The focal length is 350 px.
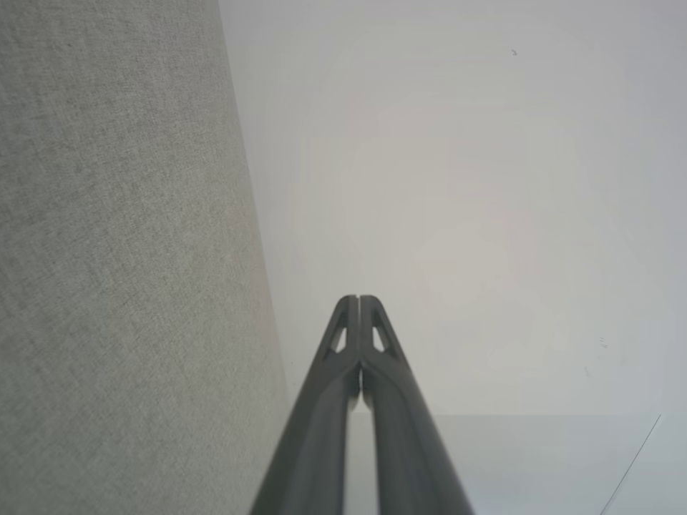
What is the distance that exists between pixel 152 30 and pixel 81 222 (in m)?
0.147

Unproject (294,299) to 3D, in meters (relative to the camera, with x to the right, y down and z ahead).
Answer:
(-0.093, 0.082, 0.685)

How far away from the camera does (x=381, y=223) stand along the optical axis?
2.009 feet

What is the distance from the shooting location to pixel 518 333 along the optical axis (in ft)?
2.238

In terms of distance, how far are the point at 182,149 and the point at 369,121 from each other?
1.162 feet

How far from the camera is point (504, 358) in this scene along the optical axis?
710mm

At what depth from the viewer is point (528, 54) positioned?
492 millimetres

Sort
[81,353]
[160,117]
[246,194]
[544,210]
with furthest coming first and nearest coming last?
[544,210] → [246,194] → [160,117] → [81,353]

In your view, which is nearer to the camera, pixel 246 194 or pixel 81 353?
pixel 81 353

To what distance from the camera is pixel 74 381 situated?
0.160 m

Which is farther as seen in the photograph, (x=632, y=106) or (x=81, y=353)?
(x=632, y=106)

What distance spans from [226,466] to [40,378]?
0.208 metres

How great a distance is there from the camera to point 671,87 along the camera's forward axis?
0.478 m

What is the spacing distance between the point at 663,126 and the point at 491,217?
28.8 centimetres

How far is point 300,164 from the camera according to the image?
0.583 metres

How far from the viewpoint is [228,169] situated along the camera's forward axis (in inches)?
13.94

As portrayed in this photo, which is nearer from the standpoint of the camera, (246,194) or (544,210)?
(246,194)

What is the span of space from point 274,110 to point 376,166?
0.179 meters

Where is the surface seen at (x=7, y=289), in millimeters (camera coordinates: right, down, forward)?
(-127, 12, 134)

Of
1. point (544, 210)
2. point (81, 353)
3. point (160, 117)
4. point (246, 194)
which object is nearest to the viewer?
point (81, 353)

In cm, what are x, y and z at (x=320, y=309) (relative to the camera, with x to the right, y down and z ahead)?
(-4.3, 10.2, 69.0)

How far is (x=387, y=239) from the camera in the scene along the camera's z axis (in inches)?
24.54

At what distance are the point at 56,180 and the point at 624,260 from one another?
77.9 cm
